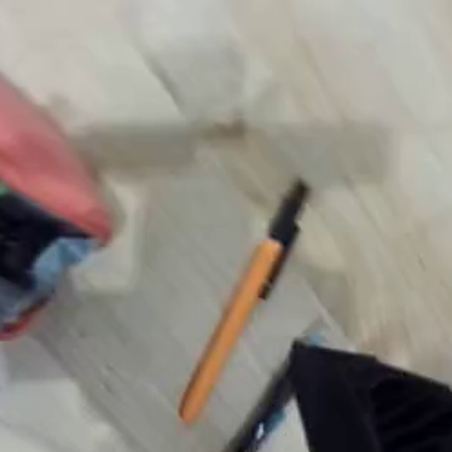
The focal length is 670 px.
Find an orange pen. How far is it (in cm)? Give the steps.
Position in the image: (269, 255)
Opposite edges: (181, 417), (308, 188)
Size in pixels = √((308 − 181)² + (417 − 188)²) = 262 px
Physical size ≈ 14.1 cm
Distance = focal length × physical size / size in pixels = 670 × 14.1 / 262 = 36.1 cm
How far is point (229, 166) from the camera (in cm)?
34.5
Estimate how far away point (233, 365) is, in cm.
37.4
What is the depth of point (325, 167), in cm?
34.7
